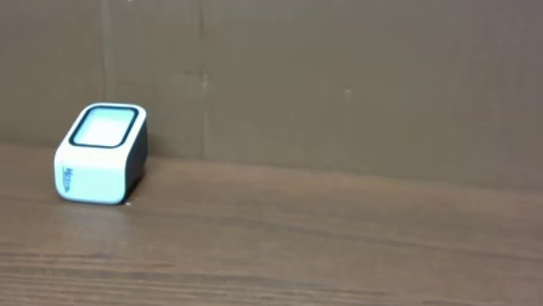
**Distance of the point at (x=82, y=198) from the lens?**
50.4cm.

**From the camera, how far is the point at (x=190, y=131)?**
64.3cm.

**Please determine whether the point at (x=474, y=297) is closer to the camera than the point at (x=66, y=40). (yes/no)**
Yes.

**Which is further into the scene, the point at (x=168, y=258) or the point at (x=442, y=212)?**
The point at (x=442, y=212).

**Give me the range from the camera to the point at (x=423, y=115).**
59.8cm.

**Between the point at (x=474, y=297) and the point at (x=82, y=198), how far is it?**
42.1cm.

